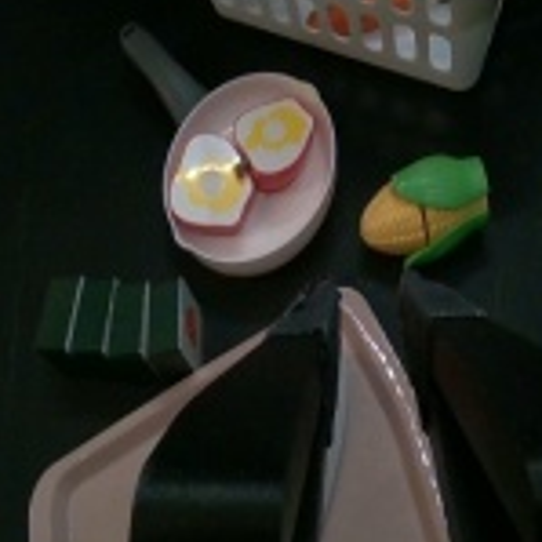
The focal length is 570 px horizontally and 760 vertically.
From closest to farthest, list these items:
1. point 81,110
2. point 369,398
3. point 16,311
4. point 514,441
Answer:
point 514,441 < point 369,398 < point 16,311 < point 81,110

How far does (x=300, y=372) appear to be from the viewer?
0.320 ft

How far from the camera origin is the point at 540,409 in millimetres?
79

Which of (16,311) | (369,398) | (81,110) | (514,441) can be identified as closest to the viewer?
(514,441)

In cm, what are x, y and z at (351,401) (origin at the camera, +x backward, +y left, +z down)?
(-32.9, -4.7, 5.6)

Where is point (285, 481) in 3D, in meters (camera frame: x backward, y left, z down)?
(-0.073, -0.002, 0.020)

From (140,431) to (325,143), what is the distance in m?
0.180

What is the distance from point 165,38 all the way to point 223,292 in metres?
0.203

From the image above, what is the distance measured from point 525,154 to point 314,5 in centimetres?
16.6

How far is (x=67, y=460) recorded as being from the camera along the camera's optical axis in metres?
0.357

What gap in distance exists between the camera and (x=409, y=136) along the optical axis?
0.390 m

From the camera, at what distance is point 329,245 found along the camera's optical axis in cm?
37.6

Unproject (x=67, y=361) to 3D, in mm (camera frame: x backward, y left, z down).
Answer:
(-368, 123, 41)

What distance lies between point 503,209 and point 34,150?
0.368 m

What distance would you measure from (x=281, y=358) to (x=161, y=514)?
35 millimetres

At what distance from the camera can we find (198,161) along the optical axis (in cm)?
39.9

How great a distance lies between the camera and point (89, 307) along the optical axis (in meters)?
0.365

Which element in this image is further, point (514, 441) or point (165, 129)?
point (165, 129)

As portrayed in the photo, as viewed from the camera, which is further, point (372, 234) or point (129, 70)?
point (129, 70)

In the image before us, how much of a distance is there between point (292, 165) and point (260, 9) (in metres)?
0.115

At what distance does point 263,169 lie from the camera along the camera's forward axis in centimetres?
38.4

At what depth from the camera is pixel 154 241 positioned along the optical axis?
0.418 meters

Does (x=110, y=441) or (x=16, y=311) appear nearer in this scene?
(x=110, y=441)
